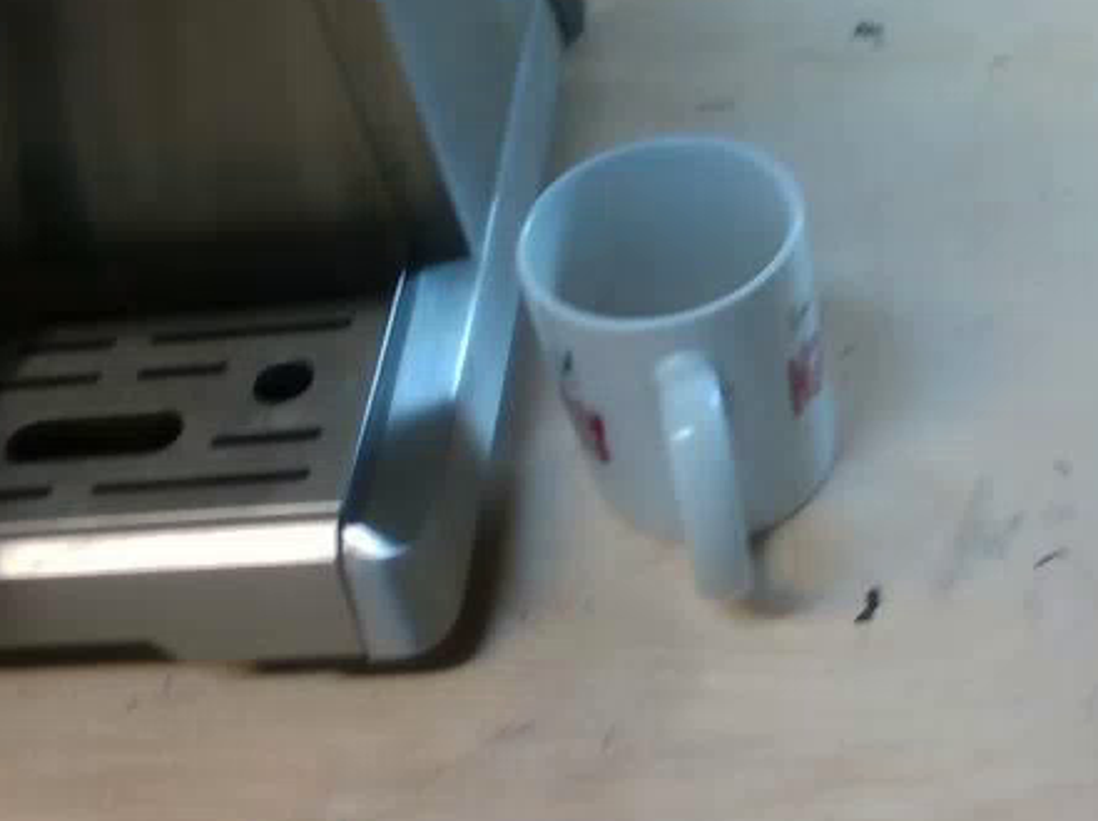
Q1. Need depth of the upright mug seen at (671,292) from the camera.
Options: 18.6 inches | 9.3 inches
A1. 18.6 inches

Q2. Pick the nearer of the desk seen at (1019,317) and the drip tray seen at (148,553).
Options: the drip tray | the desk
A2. the drip tray

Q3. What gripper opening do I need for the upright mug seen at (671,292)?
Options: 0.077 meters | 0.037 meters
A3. 0.077 meters

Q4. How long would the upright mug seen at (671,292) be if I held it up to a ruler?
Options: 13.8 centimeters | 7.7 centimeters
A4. 13.8 centimeters

